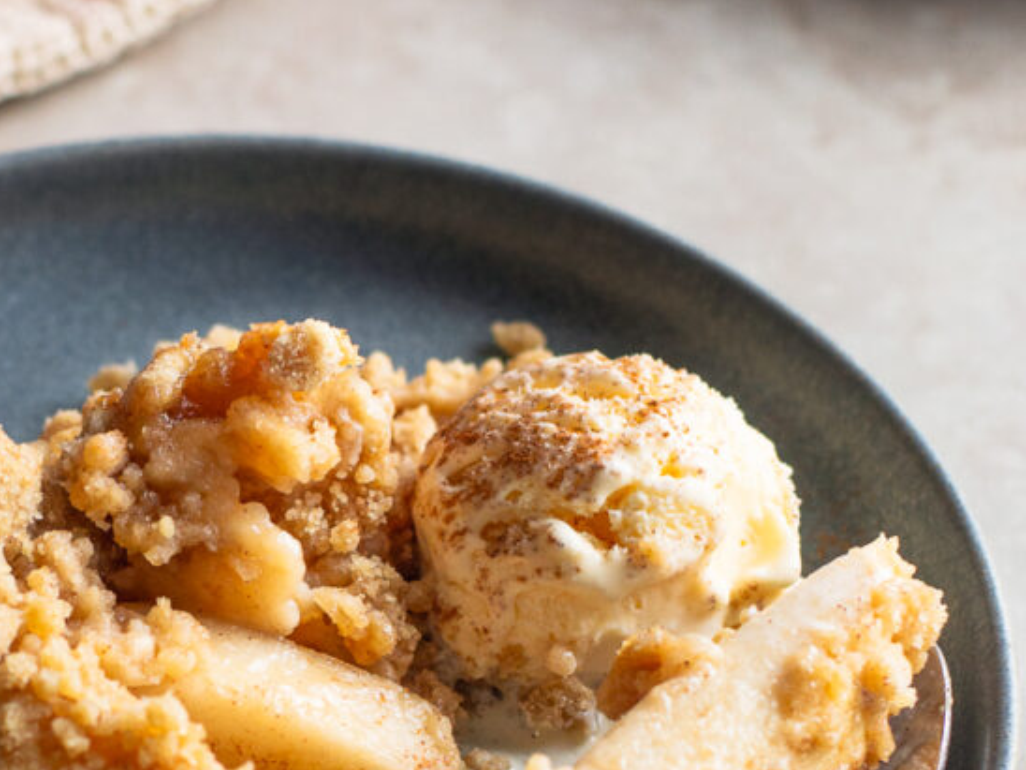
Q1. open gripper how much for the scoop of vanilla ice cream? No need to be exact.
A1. 2 inches.

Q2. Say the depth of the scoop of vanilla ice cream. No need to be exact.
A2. 17 inches.

